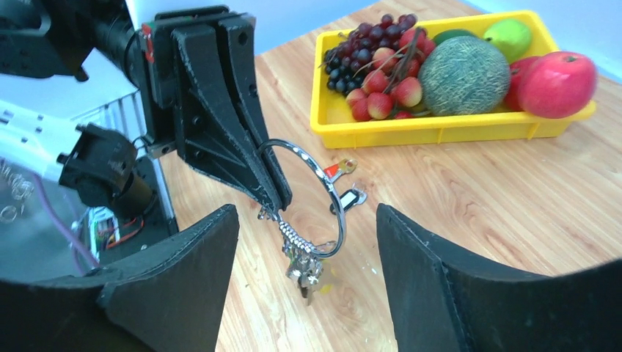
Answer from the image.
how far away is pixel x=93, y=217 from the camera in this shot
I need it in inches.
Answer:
19.8 in
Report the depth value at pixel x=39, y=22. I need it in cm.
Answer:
21.9 cm
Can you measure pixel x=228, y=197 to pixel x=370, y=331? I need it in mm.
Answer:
274 mm
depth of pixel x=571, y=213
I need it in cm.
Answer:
39.0 cm
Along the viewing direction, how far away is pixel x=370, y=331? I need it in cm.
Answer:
35.2 cm
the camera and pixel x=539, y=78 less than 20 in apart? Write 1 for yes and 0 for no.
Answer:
1
